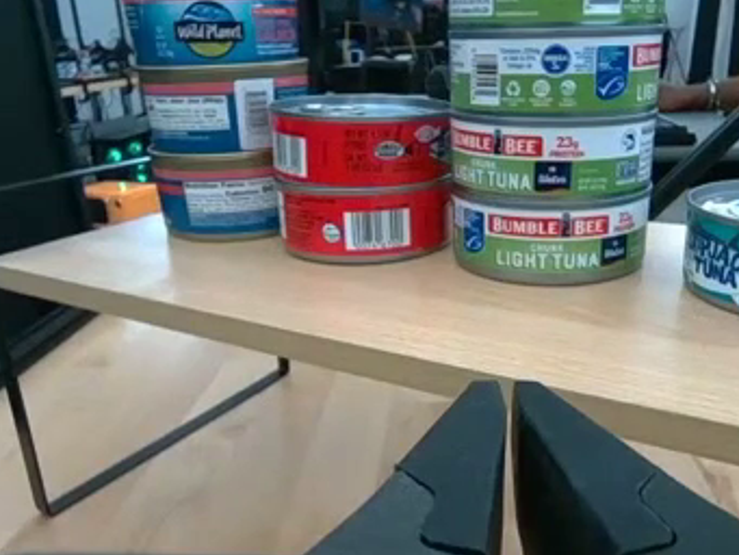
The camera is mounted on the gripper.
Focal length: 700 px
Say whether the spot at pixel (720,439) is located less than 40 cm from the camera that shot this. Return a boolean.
true
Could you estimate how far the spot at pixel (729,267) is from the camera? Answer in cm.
24.1 cm
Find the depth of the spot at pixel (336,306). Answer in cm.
28.0 cm
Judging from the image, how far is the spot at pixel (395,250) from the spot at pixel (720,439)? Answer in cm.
17.6 cm
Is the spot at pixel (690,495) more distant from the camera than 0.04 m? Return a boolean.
true
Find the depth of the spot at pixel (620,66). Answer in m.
0.254 m
